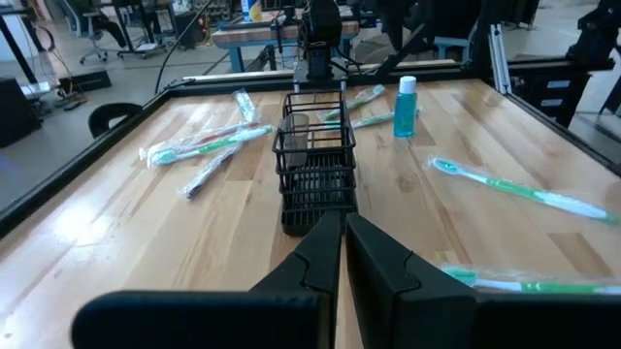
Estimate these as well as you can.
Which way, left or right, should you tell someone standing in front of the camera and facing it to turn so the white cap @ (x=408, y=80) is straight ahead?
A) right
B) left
B
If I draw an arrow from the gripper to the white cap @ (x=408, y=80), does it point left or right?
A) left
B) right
B
